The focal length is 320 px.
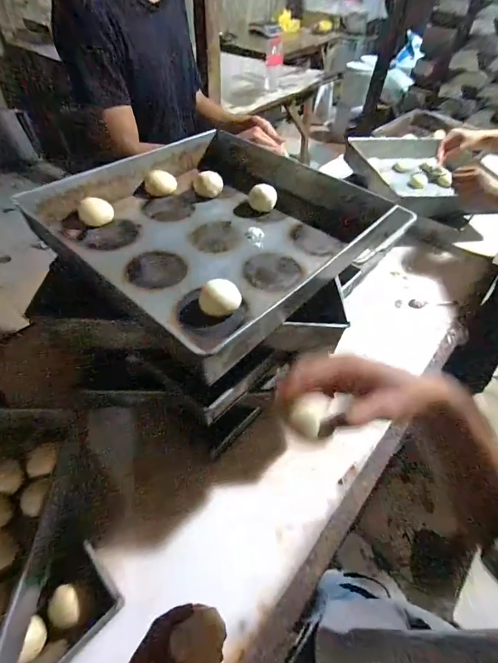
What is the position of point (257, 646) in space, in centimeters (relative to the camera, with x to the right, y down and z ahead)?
(1.1, 40.4, 41.2)

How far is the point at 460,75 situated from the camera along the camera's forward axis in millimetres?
1665

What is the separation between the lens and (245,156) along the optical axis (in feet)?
2.204

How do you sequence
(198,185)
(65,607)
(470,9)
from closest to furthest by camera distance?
(65,607)
(198,185)
(470,9)

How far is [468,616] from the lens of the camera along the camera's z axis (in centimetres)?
41.8

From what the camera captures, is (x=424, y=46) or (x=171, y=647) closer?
(x=171, y=647)

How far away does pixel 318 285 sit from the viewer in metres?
0.455

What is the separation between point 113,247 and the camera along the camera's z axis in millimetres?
483

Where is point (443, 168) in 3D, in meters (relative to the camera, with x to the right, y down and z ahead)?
(0.649, -0.545, 1.078)

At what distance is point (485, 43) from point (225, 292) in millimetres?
2063

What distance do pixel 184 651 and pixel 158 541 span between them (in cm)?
23.6

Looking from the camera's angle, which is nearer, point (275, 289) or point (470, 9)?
point (275, 289)

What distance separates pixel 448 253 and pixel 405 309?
306 millimetres

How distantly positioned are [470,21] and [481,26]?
2.31 inches

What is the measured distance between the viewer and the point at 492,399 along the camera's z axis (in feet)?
6.059

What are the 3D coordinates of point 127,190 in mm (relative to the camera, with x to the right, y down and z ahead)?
(-223, -259, 591)

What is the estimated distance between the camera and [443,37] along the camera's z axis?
162.0cm

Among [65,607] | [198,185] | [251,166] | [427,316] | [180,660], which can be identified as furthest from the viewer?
[427,316]

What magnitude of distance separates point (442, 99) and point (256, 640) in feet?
7.928

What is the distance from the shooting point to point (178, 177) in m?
0.619

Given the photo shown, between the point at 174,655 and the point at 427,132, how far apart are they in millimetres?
1940

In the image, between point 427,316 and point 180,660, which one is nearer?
point 180,660

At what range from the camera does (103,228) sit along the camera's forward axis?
51.1cm
